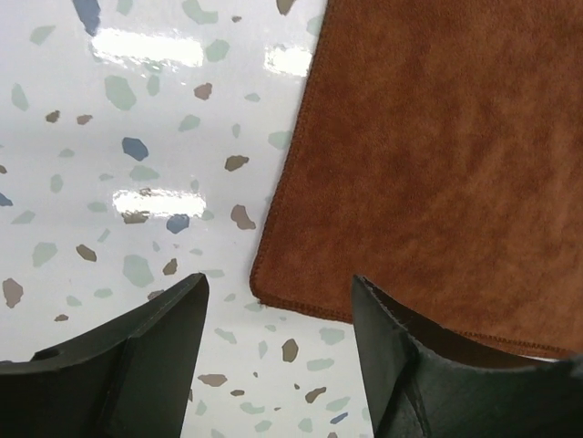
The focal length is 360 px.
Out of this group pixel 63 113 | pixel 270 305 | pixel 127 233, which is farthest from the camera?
pixel 270 305

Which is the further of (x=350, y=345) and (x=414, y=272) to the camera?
(x=350, y=345)

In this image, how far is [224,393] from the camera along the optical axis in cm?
26.9

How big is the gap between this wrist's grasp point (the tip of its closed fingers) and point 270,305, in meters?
0.104

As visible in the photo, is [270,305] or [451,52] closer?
[451,52]

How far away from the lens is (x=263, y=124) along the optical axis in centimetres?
21.4

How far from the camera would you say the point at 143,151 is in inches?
8.29

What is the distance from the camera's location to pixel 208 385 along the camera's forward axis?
266 mm

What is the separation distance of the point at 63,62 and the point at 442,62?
21.6 cm

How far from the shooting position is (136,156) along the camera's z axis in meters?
0.211

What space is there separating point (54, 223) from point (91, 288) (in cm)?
4.8

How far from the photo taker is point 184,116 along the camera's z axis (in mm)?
208

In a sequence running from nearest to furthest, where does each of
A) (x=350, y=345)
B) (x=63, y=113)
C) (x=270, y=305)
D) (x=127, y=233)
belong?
(x=63, y=113) → (x=127, y=233) → (x=270, y=305) → (x=350, y=345)

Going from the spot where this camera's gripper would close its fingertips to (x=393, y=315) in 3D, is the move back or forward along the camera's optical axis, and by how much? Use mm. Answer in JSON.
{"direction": "back", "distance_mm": 51}

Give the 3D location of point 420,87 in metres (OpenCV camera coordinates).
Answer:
(0.074, -0.081, 0.214)

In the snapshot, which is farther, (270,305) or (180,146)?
(270,305)

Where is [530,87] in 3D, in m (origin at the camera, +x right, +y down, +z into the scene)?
(0.147, -0.085, 0.221)

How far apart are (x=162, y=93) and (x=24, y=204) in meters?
0.108

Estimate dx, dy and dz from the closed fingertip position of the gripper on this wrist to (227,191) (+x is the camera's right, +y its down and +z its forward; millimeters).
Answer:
(-36, -44, 76)

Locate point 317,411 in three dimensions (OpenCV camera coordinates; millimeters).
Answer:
(16, 154, 285)

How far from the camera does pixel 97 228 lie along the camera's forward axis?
8.70 inches

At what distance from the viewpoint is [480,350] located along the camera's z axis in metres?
0.071

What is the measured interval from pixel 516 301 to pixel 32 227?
339mm

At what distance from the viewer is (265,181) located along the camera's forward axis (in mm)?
225

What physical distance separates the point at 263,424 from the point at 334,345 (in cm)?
9.0

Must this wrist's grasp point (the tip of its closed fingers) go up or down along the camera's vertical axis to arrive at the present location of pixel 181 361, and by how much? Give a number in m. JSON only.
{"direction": "down", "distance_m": 0.020}

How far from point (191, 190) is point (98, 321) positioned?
114mm
